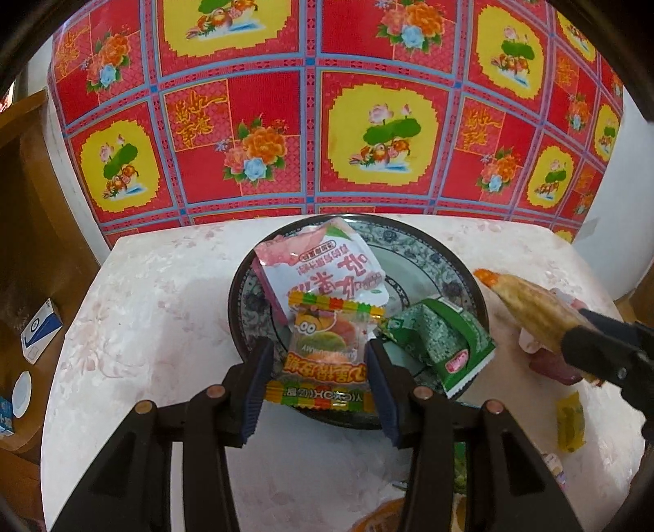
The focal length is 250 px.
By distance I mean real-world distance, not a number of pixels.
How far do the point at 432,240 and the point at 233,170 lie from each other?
20.1 centimetres

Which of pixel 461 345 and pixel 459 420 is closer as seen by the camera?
pixel 459 420

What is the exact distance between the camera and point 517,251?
0.717 ft

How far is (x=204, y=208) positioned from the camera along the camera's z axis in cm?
25.3

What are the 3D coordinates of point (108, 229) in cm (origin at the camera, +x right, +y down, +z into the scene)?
(-28.0, -6.5, 24.6)

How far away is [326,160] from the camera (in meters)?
0.229

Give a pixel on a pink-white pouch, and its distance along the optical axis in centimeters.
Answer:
(323, 266), 14.6 centimeters

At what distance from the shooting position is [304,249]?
5.88 inches

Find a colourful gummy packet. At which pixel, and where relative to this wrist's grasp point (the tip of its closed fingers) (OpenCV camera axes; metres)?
(327, 348), offset (0.005, -0.003, -0.020)

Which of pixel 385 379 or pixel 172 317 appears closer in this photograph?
pixel 385 379

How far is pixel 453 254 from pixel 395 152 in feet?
0.397

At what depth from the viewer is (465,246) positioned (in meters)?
0.221

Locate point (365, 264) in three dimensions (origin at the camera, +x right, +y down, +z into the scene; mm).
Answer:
(30, -9, 153)

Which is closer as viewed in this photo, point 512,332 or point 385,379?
point 385,379

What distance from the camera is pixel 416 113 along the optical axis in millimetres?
193

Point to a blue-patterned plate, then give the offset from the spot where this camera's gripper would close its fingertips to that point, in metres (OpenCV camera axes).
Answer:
(429,256), offset (0.094, -0.053, 0.064)

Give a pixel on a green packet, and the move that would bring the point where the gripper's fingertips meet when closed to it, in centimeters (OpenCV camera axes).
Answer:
[442, 340], offset (6.3, -0.4, -1.8)

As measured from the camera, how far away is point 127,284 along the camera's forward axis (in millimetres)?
181

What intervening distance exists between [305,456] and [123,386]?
12.6 cm

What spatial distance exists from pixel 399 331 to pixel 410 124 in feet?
0.653

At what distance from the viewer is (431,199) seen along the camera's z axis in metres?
0.267
